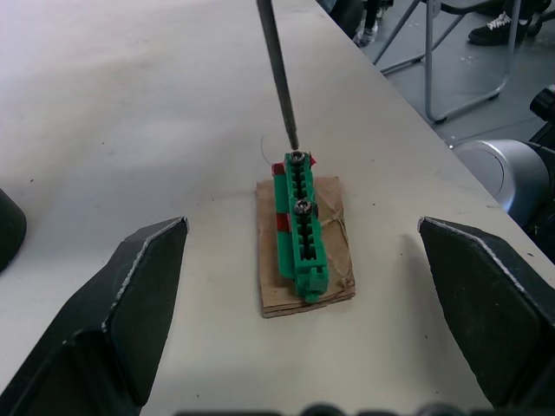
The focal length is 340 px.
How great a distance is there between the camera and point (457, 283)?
0.08m

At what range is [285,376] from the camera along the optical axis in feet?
0.28

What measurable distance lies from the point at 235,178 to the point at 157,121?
0.05 metres

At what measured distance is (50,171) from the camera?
0.452 feet

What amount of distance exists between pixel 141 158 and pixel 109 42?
0.12 metres

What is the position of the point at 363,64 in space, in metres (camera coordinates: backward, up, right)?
(-0.179, 0.076, 0.047)

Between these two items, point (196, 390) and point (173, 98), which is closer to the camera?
point (196, 390)

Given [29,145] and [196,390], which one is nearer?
[196,390]

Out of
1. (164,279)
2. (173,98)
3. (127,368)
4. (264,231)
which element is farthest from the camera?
(173,98)

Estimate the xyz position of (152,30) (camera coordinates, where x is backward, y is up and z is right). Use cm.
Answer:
(-22.0, 11.6, -8.1)

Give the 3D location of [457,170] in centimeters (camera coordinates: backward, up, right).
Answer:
(-12.6, 1.4, 6.8)

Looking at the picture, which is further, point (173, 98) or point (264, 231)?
point (173, 98)

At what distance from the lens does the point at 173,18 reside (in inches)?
9.09

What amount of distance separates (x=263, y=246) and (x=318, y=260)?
0.076 ft

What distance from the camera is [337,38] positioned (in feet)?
0.66

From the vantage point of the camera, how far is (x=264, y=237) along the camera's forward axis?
4.32 inches

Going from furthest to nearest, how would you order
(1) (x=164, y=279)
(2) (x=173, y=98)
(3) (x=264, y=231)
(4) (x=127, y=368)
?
(2) (x=173, y=98)
(3) (x=264, y=231)
(1) (x=164, y=279)
(4) (x=127, y=368)

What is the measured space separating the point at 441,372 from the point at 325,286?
0.116ft

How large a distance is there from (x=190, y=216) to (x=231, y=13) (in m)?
0.18

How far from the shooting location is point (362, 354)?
8.7cm

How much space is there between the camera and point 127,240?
79 mm

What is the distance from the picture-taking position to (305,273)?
0.09 metres

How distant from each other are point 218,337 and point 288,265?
2.7 cm
